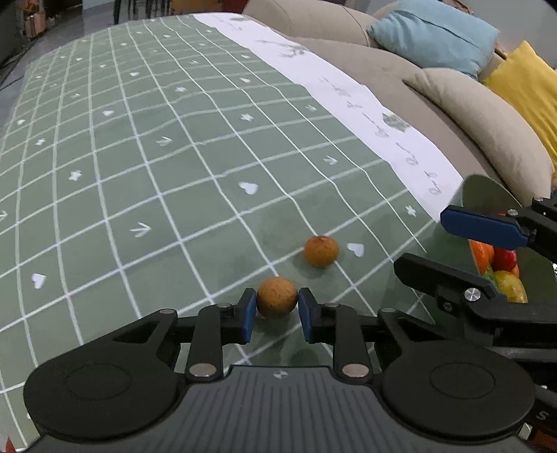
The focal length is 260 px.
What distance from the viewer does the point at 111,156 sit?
0.207m

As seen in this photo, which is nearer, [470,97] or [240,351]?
[240,351]

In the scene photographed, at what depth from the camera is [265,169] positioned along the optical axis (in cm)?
23.7

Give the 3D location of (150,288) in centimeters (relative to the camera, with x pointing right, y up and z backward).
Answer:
(-8.8, -3.8, -15.8)

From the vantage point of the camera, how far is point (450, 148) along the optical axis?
1.232 ft

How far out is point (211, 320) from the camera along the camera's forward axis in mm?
90

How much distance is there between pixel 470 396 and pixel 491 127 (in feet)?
1.853

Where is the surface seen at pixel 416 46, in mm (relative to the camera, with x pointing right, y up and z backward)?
(473, 643, -634)

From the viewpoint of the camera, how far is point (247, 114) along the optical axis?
279 millimetres

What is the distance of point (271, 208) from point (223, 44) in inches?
16.10

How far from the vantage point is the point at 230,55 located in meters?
0.374

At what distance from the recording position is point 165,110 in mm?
256

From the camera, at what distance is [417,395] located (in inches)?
1.80

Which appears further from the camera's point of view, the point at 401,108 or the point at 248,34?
the point at 248,34

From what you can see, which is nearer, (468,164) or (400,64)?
(468,164)

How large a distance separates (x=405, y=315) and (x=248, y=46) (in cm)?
52.8

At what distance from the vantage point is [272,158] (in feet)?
0.809

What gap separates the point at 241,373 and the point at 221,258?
0.127 metres

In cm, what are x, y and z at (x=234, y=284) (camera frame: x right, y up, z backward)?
(-3.1, -3.6, -17.4)

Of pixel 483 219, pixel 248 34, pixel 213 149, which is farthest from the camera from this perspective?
pixel 248 34

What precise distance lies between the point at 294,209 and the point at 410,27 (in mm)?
948

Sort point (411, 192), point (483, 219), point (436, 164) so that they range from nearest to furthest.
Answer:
1. point (483, 219)
2. point (411, 192)
3. point (436, 164)

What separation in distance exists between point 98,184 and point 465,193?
33.8 centimetres
